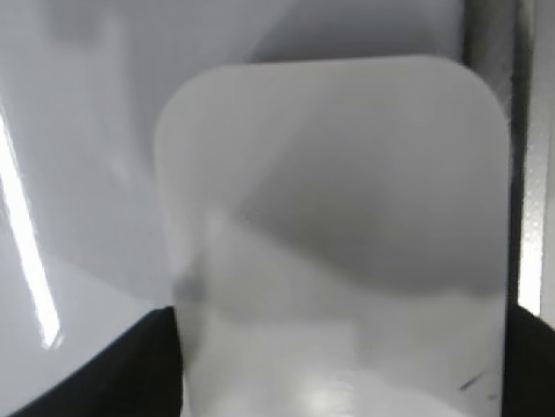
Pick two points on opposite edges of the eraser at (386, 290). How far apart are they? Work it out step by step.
Physical size ≈ 6.2 cm
Edges: (176, 290), (504, 290)
Size in the image = 504 − 176 = 328 px
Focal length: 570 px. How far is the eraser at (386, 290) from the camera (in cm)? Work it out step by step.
Depth = focal length × physical size ÷ size in the image = 570 × 6.2 ÷ 328 = 10.8 cm
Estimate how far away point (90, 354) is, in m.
0.154
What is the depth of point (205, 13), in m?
0.121
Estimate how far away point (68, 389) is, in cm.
8.6
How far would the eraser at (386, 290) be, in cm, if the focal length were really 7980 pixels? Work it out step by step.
Depth = focal length × physical size ÷ size in the image = 7980 × 6.2 ÷ 328 = 150.8 cm
